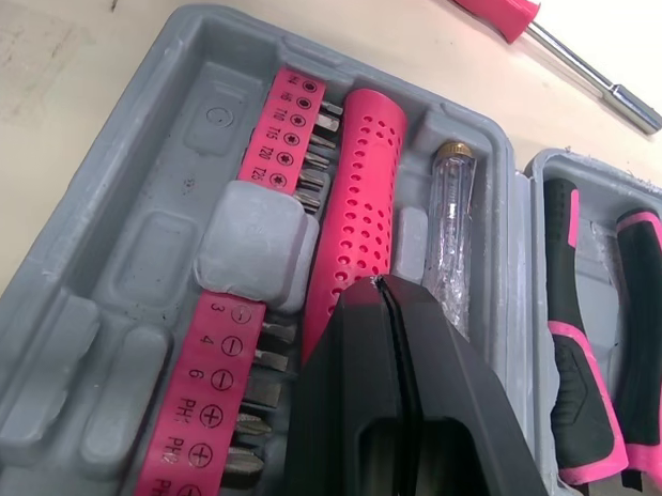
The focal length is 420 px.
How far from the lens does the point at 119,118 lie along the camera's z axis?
10.7cm

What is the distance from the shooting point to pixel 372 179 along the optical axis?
12.5cm

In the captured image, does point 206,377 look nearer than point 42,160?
Yes

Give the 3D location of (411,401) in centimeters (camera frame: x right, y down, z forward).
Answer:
(1.2, 2.2, 6.0)

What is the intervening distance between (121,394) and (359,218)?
7.2 centimetres

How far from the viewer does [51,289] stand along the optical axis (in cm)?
8.7

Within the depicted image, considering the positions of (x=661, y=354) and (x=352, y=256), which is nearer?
(x=352, y=256)

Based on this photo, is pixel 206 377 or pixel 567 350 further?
pixel 567 350

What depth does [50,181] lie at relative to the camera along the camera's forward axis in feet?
0.385

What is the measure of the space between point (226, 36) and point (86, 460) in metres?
0.122

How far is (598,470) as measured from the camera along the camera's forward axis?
0.359ft

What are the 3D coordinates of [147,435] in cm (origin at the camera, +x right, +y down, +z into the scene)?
(-4.0, 4.0, 8.9)

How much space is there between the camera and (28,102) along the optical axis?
126 mm

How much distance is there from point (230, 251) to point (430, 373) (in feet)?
0.196

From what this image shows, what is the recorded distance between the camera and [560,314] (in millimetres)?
130

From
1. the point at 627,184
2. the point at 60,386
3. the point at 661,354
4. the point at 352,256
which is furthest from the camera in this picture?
the point at 627,184

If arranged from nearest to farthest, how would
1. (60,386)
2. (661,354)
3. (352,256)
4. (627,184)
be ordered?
(60,386) → (352,256) → (661,354) → (627,184)

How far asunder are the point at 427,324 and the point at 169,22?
0.116m

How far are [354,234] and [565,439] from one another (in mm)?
81

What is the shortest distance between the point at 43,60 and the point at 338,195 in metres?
0.105

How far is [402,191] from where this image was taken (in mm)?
144

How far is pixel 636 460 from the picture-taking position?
0.384ft

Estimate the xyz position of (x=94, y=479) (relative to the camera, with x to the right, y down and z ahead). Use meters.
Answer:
(-0.049, 0.048, 0.084)
